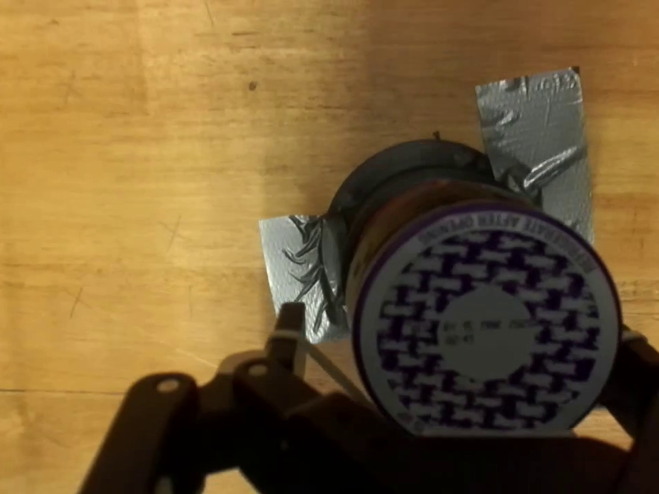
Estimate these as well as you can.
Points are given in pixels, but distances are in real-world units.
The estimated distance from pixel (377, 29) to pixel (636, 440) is 20.6 cm.
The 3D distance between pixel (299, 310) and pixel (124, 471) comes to 6.9 cm.
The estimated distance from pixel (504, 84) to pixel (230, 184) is 14.2 cm.
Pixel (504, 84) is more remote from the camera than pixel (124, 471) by 15.2 cm.
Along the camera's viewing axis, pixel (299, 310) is 14.6 cm out.
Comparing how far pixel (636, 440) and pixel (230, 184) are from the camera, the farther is pixel (230, 184).
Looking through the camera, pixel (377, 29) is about 23.6 cm away.
